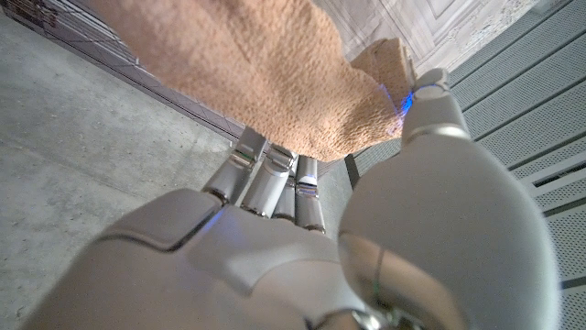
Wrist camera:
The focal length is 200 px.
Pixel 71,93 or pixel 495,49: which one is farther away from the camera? pixel 495,49
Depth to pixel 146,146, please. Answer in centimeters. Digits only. 56
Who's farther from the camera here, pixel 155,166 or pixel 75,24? pixel 155,166
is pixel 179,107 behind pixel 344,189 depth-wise No
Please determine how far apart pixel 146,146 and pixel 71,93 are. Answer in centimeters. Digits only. 18
